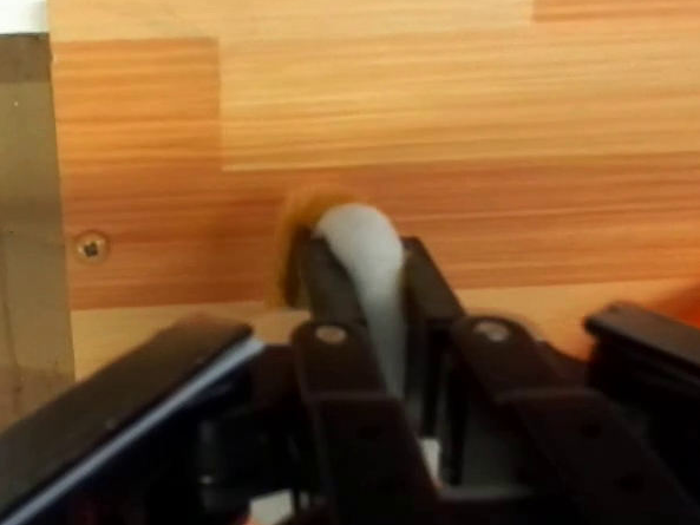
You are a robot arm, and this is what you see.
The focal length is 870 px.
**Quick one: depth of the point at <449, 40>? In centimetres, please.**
~19.4 cm

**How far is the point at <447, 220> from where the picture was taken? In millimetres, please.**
~206 mm

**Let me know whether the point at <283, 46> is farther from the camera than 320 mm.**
No

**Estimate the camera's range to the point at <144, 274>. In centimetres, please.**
~19.5 cm

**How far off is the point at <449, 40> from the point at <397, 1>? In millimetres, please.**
~15 mm

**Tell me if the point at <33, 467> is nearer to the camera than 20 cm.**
Yes

